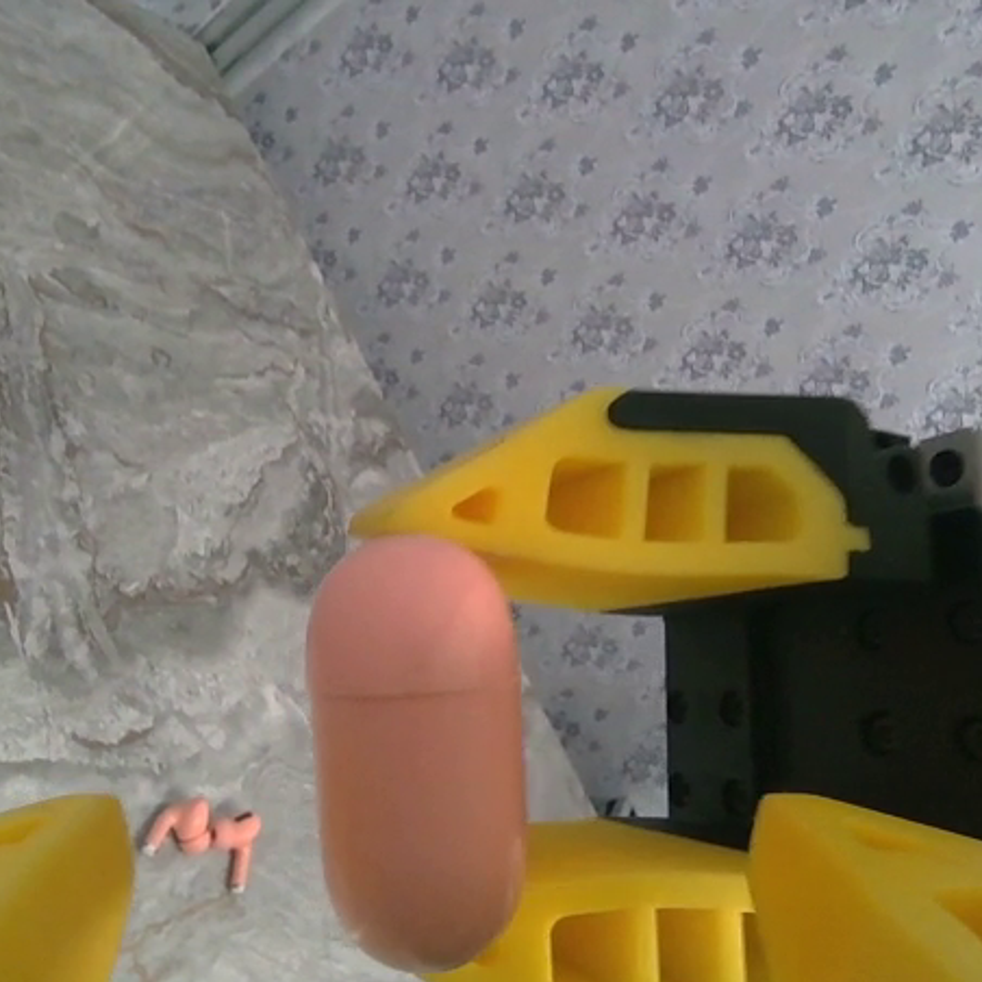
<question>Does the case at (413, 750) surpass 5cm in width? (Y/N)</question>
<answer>N</answer>
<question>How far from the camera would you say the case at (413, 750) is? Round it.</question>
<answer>around 8cm</answer>
